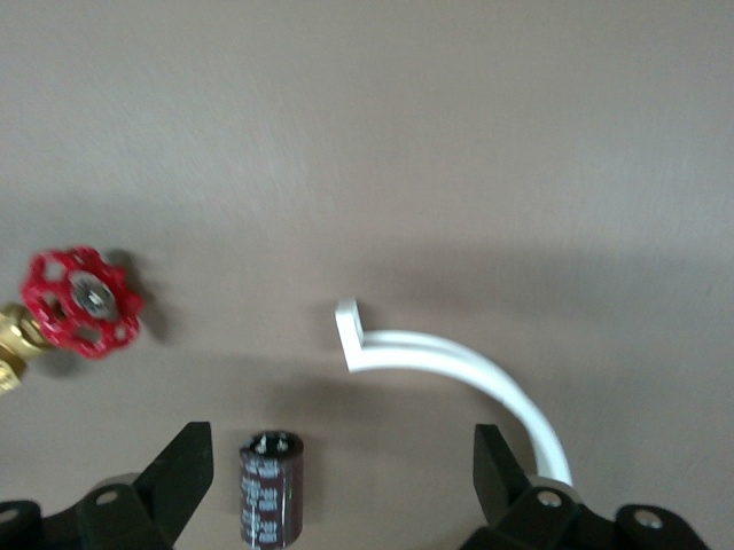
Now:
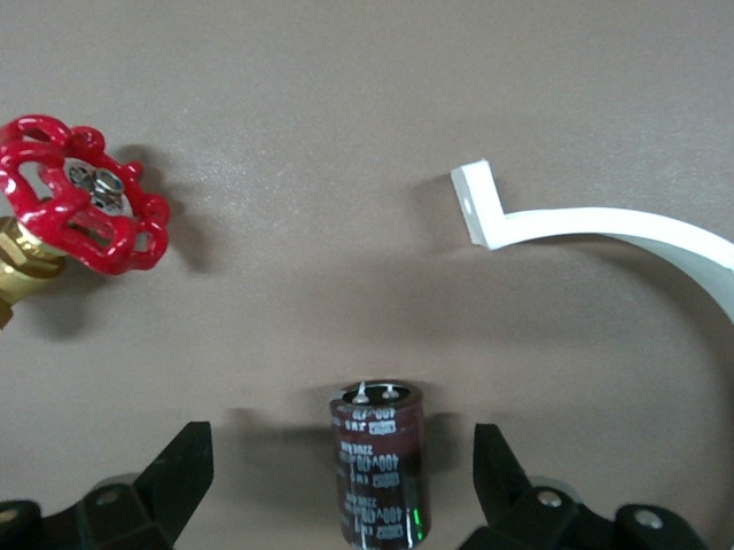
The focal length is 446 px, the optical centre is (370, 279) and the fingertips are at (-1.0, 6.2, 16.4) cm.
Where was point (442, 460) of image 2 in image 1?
[316, 489]
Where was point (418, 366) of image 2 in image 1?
[306, 424]
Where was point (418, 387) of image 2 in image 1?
[302, 441]
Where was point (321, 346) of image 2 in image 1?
[243, 403]
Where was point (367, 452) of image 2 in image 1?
[257, 486]
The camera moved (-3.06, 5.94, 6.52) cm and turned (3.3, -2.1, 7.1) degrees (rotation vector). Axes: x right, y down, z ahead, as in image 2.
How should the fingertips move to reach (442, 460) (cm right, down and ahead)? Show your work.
Same point in image 1: (316, 489)
Lens distortion: small
Without the rotation = (316, 489) rotated by (-3.3, 2.1, -7.1) degrees = (360, 525)
Shift in x = 360 − 442 = -82 px
Pixels from centre = 360 − 370 = -10 px
Depth = (focal length × move right − pixels from centre × move ahead) ÷ shift = (446 × (-3.06) − (-10) × 6.52) ÷ (-82) = (-1364.76 − (-65.2)) ÷ (-82) = -1299.56 ÷ (-82) = 15.8 cm
Right of the camera = (x − centre x) × depth ÷ focal length = (442 − 370) × 15.8 ÷ 446 = 2.6 cm
Down from the camera = (y − centre y) × depth ÷ focal length = (460 − 279) × 15.8 ÷ 446 = 6.4 cm
From the fingertips = (right, down, depth) − fingertips = (2.6, 6.4, 15.8) − (-1.0, 6.2, 16.4) = (3.6, 0.2, -0.6) cm
Between the fingers? maybe
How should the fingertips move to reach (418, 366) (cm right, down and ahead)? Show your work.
Same point in image 1: (306, 424)
Lens distortion: small
Without the rotation = (306, 424) rotated by (-3.3, 2.1, -7.1) degrees = (342, 458)
Shift in y = 458 − 366 = 92 px
Pixels from centre = 458 − 279 = 179 px
Depth = (focal length × move down − pixels from centre × move ahead) ÷ shift = (446 × 5.94 − 179 × 6.52) ÷ 92 = (2649.24 − 1167.08) ÷ 92 = 1482.16 ÷ 92 = 16.1 cm
Right of the camera = (x − centre x) × depth ÷ focal length = (418 − 370) × 16.1 ÷ 446 = 1.7 cm
Down from the camera = (y − centre y) × depth ÷ focal length = (366 − 279) × 16.1 ÷ 446 = 3.1 cm
From the fingertips = (right, down, depth) − fingertips = (1.7, 3.1, 16.1) − (-1.0, 6.2, 16.4) = (2.7, -3.1, -0.3) cm
Between the fingers? no
